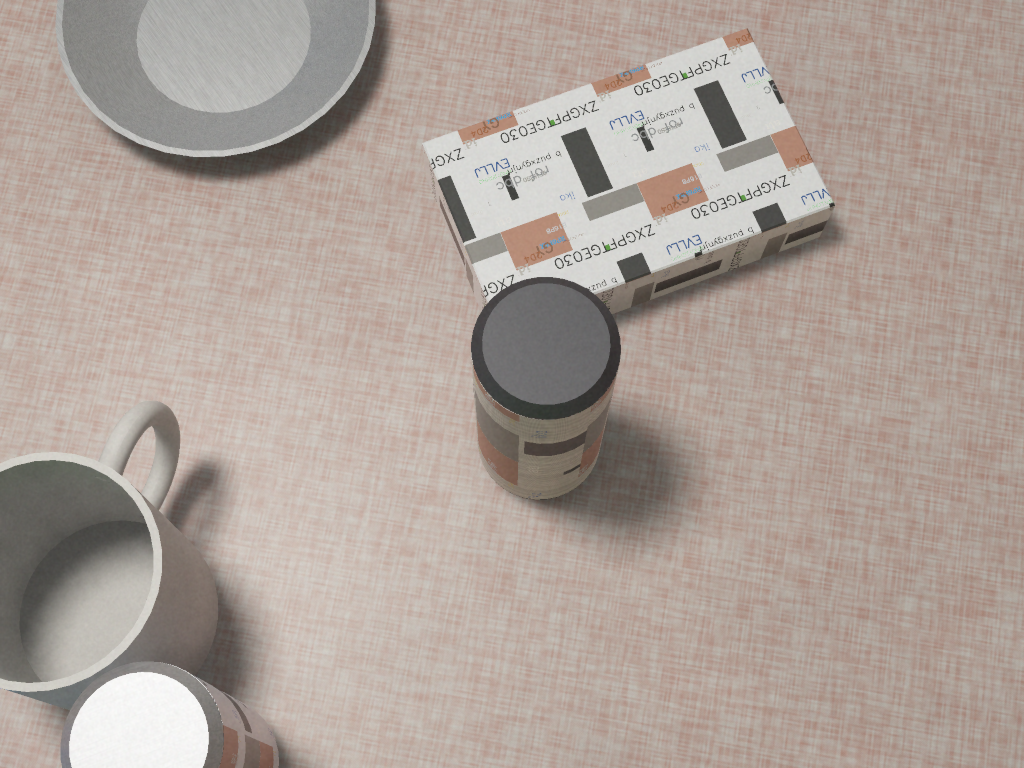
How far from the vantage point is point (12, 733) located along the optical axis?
0.618 m

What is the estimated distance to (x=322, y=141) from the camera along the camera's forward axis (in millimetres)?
698

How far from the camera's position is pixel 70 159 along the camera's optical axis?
695mm

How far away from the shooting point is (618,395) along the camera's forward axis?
0.662 m

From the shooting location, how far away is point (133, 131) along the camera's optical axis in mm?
674

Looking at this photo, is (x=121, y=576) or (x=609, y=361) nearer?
(x=609, y=361)

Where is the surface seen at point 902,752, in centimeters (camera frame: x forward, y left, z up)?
(61.7, -16.0, -15.1)

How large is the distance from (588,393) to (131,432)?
0.173 m

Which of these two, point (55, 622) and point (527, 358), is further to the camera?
point (55, 622)

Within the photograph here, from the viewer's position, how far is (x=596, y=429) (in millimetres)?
571

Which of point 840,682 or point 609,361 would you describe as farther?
point 840,682

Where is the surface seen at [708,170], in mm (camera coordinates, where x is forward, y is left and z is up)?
(654, -85, 93)

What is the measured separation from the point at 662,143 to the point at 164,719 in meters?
0.326

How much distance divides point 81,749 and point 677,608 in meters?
0.257

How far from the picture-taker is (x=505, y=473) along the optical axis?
0.616m

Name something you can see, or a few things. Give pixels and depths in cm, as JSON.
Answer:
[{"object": "box", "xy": [632, 180], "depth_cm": 65.2}]

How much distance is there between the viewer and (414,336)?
2.198 ft

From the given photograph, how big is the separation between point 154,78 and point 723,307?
284 mm
